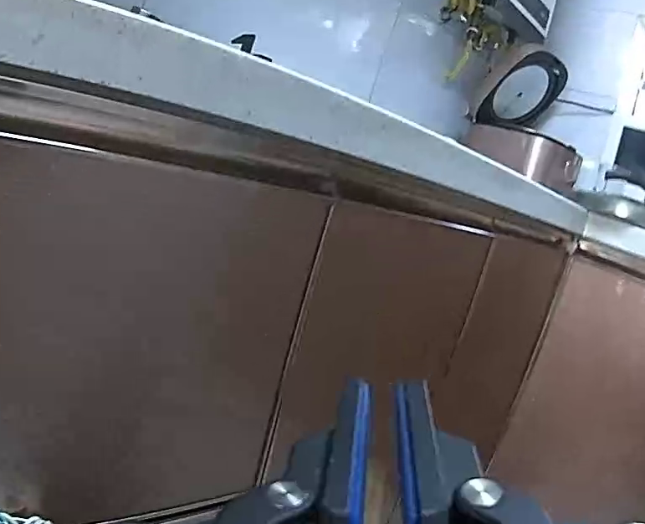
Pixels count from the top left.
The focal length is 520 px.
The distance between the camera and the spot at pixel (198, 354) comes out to 38.2 cm.
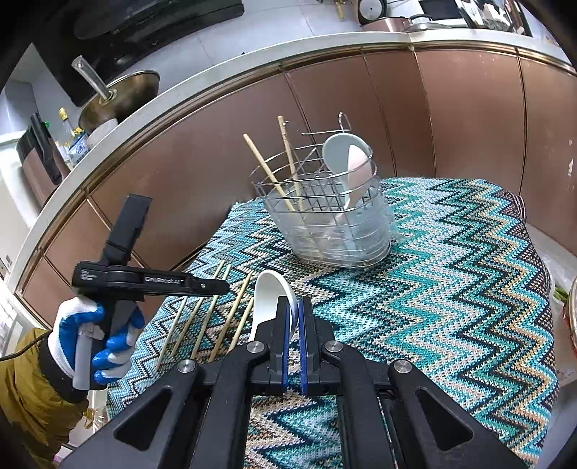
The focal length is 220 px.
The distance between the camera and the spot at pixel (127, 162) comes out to 36.9 cm.
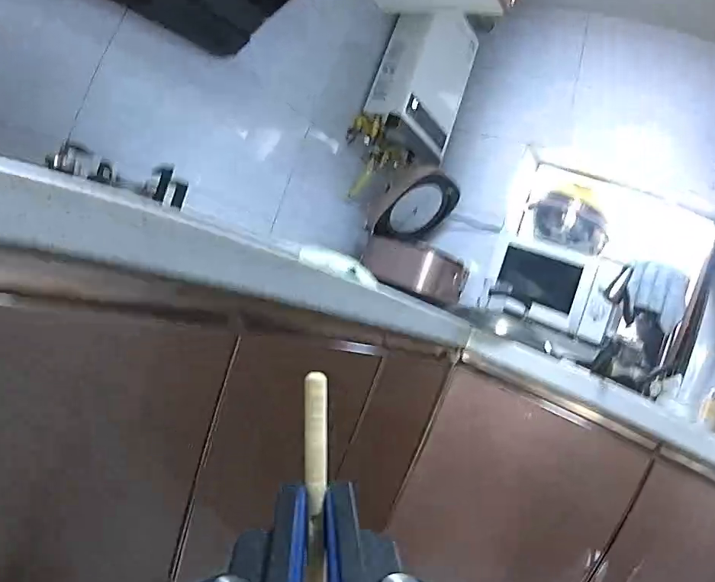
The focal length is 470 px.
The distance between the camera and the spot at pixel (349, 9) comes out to 119.1 cm.
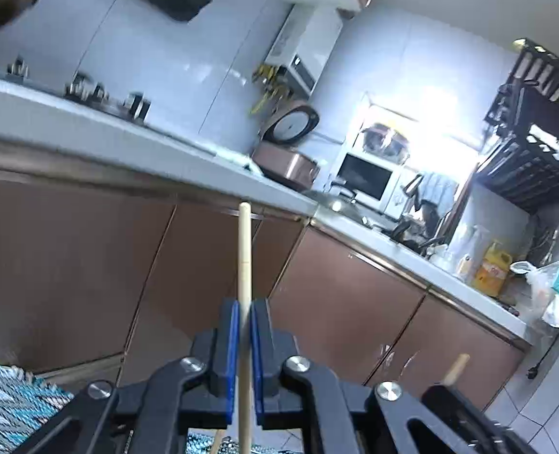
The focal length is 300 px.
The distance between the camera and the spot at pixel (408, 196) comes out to 111.4 cm.
